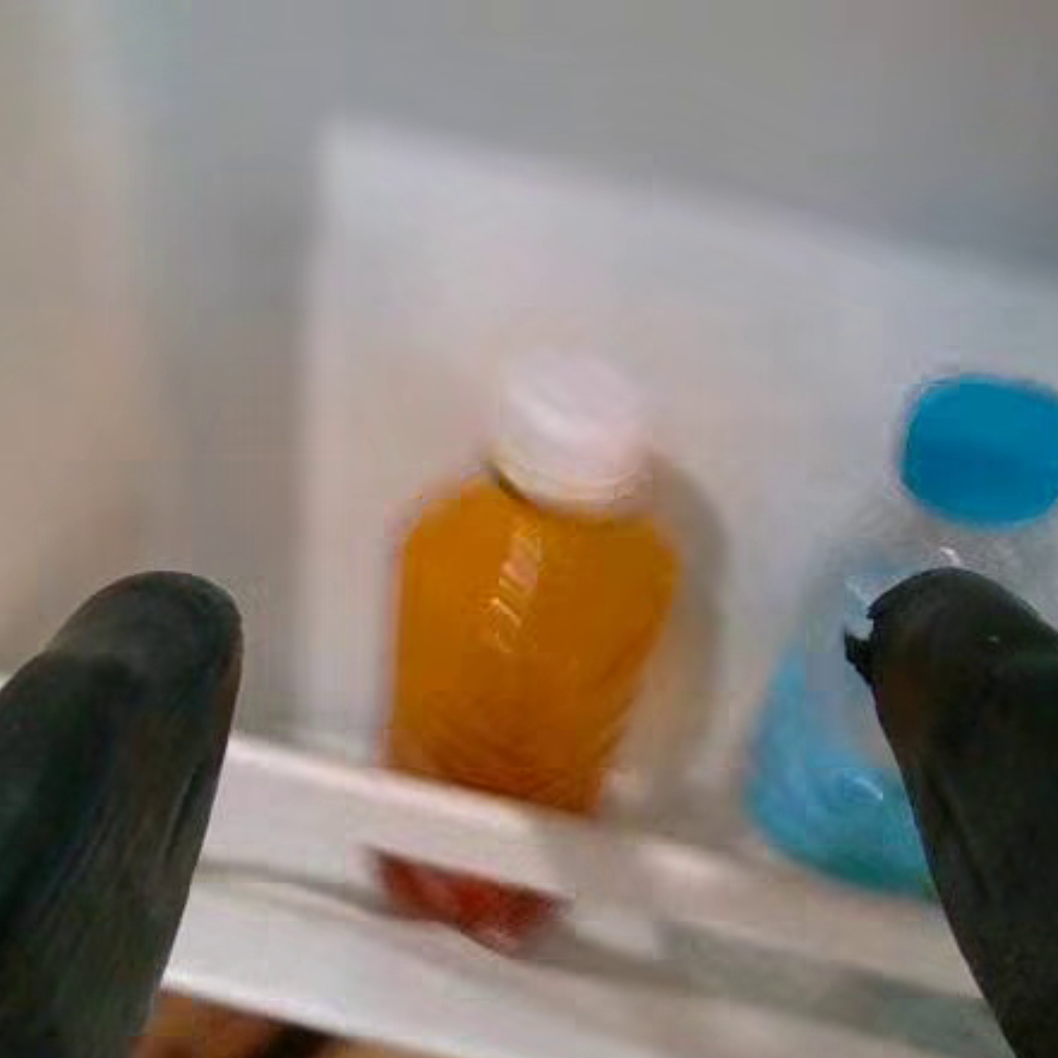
To bring the blue cap near 992,442 to the white cap near 572,418, is the motion to the right or to the left in the image? Answer: left
To place the orange juice bottle at the blue cap near 992,442, which direction across the image would it travel, left or right? Answer: right
Given a maximum jaw aperture of 0.7 inches, is the white cap near 572,418 narrow enough to be grasped between the jaws? (Y/N) Answer: N
